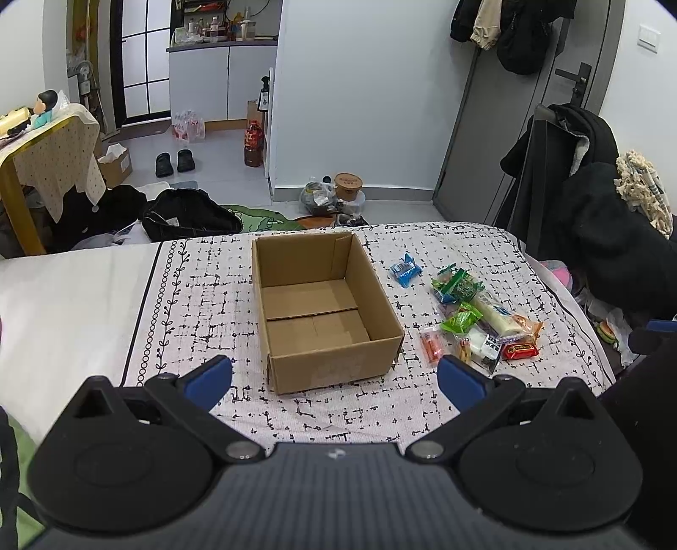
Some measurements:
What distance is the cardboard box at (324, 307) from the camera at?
0.486 m

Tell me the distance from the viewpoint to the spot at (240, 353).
0.407 m

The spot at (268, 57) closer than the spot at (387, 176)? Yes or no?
no

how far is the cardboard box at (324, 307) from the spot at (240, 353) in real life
0.149 m

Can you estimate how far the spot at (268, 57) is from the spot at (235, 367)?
2.419 m

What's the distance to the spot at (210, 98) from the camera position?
2.053 m

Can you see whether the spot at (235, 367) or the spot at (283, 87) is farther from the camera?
the spot at (283, 87)

